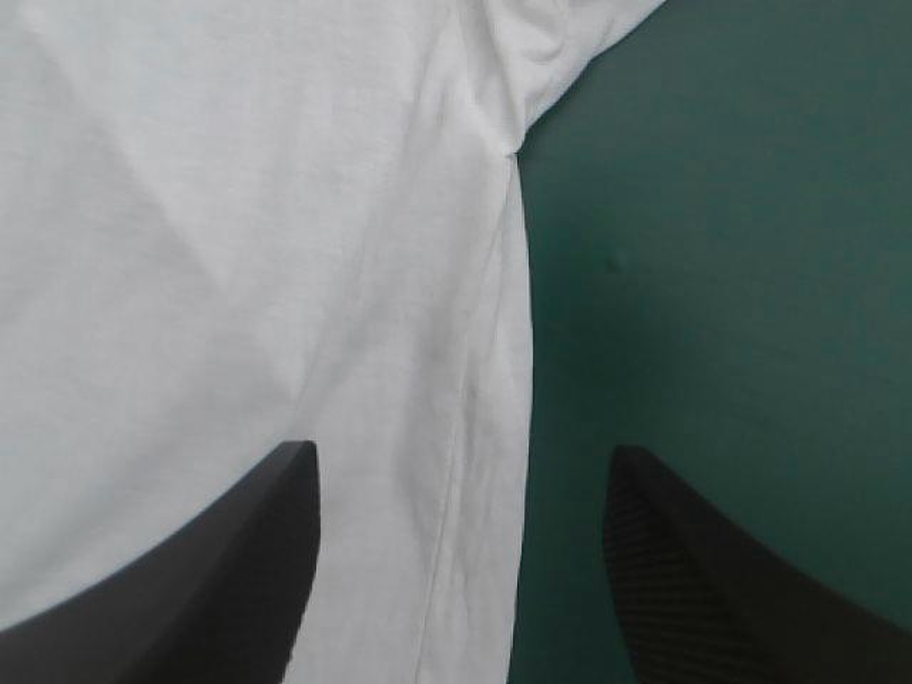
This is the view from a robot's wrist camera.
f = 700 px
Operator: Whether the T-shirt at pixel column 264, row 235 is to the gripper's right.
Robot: No
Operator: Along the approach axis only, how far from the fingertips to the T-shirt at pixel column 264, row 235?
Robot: 11 cm
